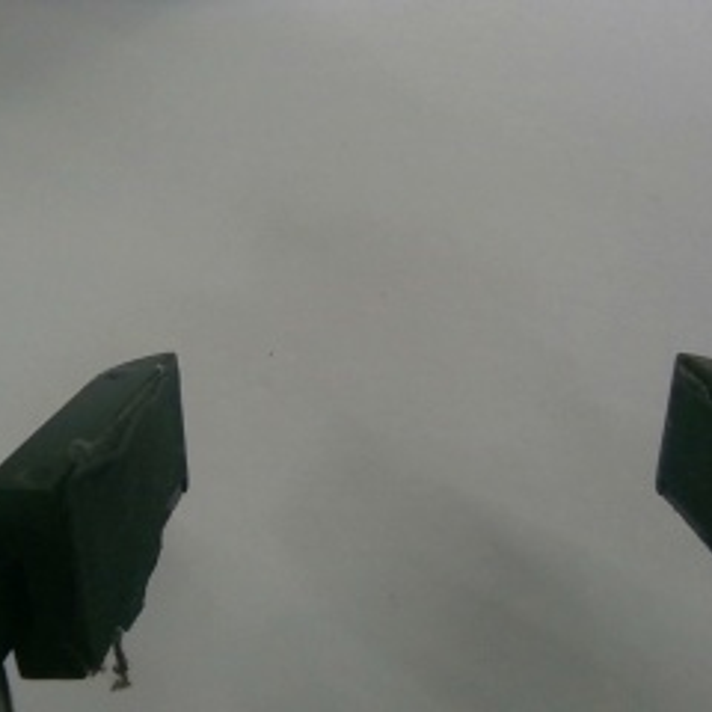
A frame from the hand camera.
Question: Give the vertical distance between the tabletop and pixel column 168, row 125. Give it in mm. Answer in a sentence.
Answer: Its height is 0 millimetres.

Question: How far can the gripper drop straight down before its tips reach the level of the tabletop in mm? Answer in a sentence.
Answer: The drop is 32 millimetres.

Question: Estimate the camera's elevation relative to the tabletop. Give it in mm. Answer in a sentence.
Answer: The camera is at 129 millimetres.

